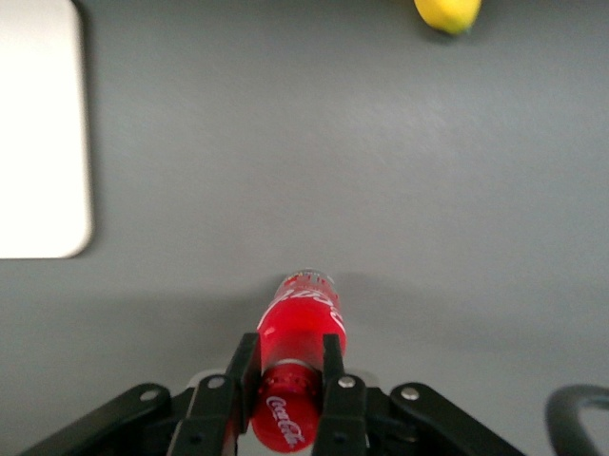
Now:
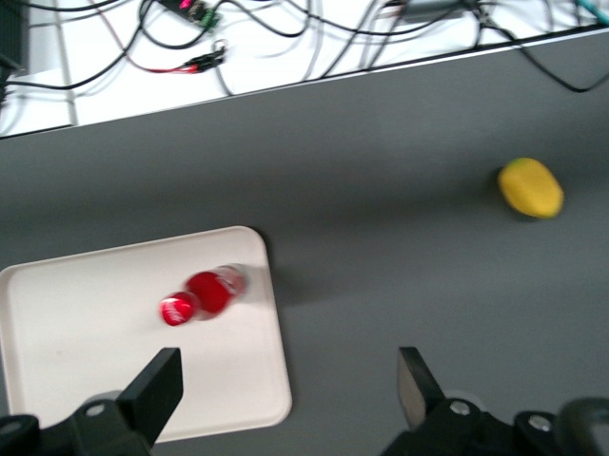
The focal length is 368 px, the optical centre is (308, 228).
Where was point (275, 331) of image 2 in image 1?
[81, 137]
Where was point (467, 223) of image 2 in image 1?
[357, 31]
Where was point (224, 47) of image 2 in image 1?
out of view
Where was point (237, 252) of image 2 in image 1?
[42, 21]
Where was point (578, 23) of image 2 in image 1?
out of view
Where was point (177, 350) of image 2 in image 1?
on the gripper
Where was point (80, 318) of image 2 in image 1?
out of view
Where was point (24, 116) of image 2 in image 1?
out of view
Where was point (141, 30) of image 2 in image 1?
out of view
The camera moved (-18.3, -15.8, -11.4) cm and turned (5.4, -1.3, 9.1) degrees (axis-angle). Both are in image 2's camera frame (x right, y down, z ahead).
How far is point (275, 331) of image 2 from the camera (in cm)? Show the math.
Match in image 1: (81, 137)
Lens distortion: small
Corrected for the turn = (81, 137) rotated by (-5.4, 1.3, -9.1) degrees = (87, 209)
Disparity in x = 87 − 275 = -188 px
Pixels from centre = 87 − 308 = -221 px
Depth = (focal length × move right − pixels from centre × move ahead) / disparity = (368 × (-18.3) − (-221) × (-11.4)) / (-188) = (-6734.4 − 2519.4) / (-188) = -9253.8 / (-188) = 49.2 cm
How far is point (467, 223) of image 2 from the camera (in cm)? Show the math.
Match in image 1: (357, 31)
Lens distortion: small
Corrected for the turn = (357, 31) rotated by (-5.4, 1.3, -9.1) degrees = (335, 68)
Disparity in y = 68 − 223 = -155 px
Pixels from centre = 68 − 228 = -160 px
Depth = (focal length × move down − pixels from centre × move ahead) / disparity = (368 × (-15.8) − (-160) × (-11.4)) / (-155) = (-5814.4 − 1824) / (-155) = -7638.4 / (-155) = 49.3 cm
